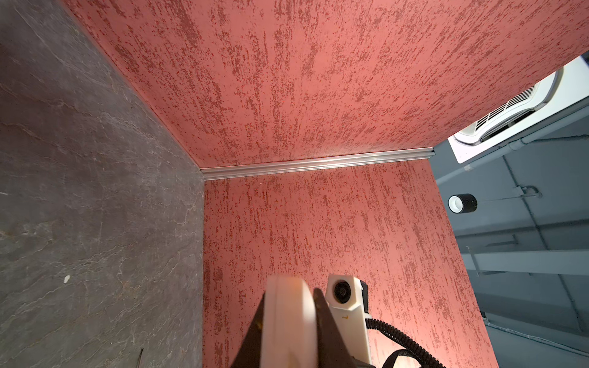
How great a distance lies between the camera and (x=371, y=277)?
0.740 metres

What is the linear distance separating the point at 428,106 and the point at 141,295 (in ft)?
2.500

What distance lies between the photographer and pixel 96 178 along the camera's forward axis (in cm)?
26.9

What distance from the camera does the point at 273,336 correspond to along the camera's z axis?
0.201 feet

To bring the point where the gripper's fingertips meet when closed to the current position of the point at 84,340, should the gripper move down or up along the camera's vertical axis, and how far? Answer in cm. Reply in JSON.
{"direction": "down", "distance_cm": 11.5}

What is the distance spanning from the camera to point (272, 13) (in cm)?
30.3

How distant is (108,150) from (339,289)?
358 mm

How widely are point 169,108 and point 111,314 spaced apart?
0.370 meters

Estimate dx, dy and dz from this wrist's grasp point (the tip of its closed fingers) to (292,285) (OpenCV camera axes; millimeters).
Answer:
(1, -17, -21)

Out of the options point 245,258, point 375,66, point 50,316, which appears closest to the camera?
point 50,316

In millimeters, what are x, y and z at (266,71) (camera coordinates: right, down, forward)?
(-49, -200, 397)

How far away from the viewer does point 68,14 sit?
0.248 m

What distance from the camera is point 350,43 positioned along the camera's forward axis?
36.2 centimetres

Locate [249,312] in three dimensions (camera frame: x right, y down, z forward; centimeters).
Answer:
(-14.0, 39.5, 67.6)

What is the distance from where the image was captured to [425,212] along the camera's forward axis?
829mm

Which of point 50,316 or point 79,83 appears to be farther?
point 79,83

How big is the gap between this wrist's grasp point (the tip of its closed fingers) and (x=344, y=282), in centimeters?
16.4

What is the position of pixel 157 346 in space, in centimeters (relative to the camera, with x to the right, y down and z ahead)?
(-24.1, 27.3, 36.9)

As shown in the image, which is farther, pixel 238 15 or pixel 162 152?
pixel 162 152

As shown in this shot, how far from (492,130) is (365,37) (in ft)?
6.778

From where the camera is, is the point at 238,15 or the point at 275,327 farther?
the point at 238,15

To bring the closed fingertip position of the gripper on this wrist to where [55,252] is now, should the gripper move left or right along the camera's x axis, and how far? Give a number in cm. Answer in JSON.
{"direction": "left", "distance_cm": 24.0}

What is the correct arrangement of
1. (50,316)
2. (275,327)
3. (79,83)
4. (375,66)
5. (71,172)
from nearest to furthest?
(275,327), (50,316), (71,172), (79,83), (375,66)

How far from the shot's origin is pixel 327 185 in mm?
829

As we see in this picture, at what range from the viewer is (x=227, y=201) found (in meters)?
0.776

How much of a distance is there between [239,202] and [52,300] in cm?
57.9

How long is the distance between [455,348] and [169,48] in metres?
1.106
